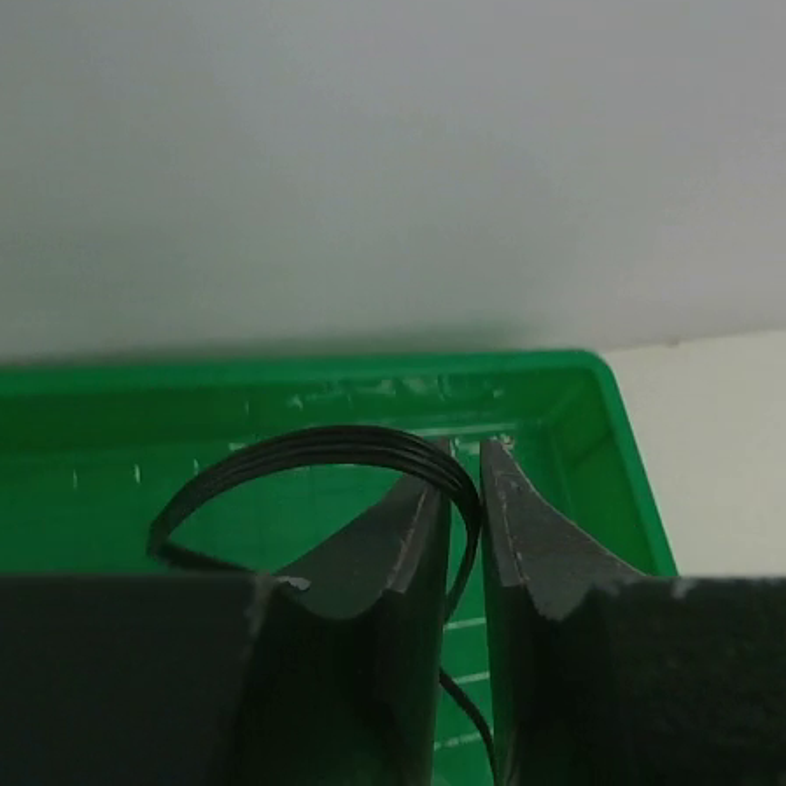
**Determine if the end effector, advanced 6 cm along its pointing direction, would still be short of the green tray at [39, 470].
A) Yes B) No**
A

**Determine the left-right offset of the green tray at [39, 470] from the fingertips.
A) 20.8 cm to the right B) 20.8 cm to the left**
B

